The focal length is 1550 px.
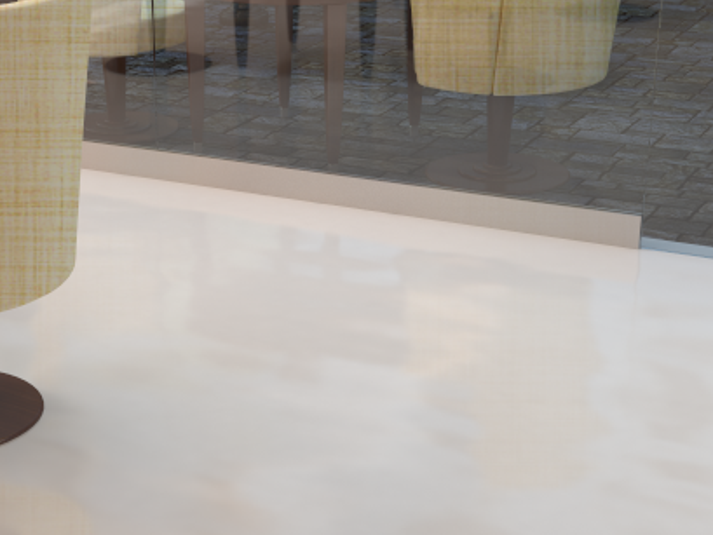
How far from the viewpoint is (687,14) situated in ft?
14.3

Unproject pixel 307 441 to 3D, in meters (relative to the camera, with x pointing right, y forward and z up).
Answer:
(-0.11, 3.39, -0.38)

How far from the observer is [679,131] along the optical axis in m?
4.47

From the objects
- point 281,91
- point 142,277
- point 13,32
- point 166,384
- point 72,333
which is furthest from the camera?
point 281,91

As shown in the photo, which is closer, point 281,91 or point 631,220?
point 631,220

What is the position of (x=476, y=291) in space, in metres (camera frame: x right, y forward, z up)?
(0.32, 4.27, -0.07)

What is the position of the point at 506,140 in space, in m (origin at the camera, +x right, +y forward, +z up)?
(0.44, 4.69, 0.37)

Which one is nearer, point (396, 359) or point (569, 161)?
point (396, 359)

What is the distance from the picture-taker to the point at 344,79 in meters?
4.85

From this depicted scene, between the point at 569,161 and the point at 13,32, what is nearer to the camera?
the point at 13,32

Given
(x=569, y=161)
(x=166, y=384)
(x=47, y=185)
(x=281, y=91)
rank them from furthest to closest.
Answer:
(x=281, y=91) → (x=569, y=161) → (x=166, y=384) → (x=47, y=185)

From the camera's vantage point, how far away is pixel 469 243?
15.3 ft

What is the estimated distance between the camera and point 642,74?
14.6 ft

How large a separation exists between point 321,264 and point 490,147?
0.65 meters

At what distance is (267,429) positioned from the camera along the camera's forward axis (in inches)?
135

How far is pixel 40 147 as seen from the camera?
308cm

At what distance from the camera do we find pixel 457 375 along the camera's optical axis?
147 inches

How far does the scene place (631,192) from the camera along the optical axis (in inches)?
180

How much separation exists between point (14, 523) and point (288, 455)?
63cm

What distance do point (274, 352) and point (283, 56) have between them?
1.38 meters

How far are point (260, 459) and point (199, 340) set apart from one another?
0.68m

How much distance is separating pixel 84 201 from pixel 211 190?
43 centimetres

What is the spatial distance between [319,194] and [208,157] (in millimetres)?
420
